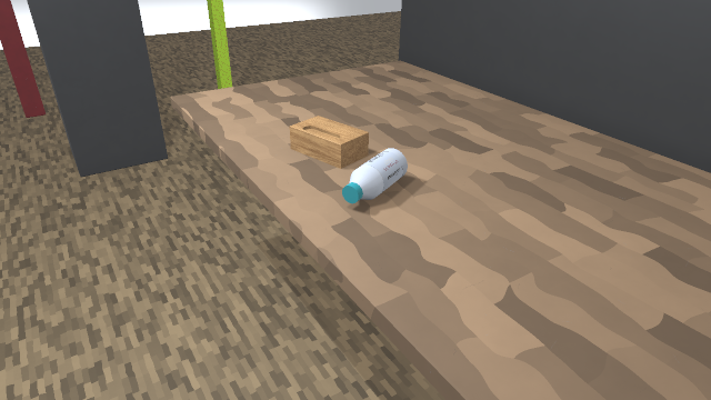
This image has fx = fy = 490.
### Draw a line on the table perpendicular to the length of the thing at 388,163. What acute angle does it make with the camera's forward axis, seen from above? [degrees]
57°

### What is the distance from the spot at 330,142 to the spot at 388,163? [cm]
13.7 cm

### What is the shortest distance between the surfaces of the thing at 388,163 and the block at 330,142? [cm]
6.2 cm

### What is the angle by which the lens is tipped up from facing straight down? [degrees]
60°

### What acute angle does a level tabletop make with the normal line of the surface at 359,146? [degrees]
0°

